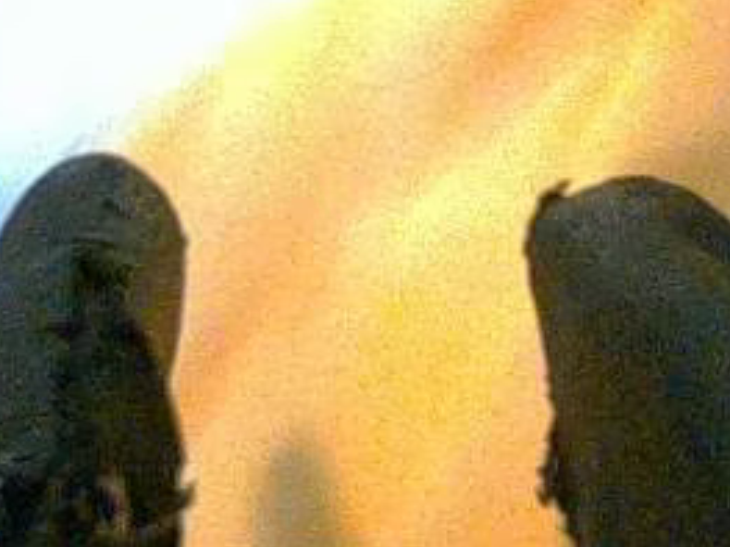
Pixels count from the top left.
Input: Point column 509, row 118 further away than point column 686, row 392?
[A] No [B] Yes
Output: [B]
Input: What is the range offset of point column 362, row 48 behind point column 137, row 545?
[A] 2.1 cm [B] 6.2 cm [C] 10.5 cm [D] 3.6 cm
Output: [C]
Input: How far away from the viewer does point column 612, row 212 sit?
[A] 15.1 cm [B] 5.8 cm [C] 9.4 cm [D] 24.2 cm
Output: [C]
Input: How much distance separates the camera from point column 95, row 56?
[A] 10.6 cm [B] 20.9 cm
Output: [B]
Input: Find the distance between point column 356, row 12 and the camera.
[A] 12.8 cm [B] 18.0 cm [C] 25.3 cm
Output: [B]
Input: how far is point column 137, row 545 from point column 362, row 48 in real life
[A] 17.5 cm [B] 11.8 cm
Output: [B]
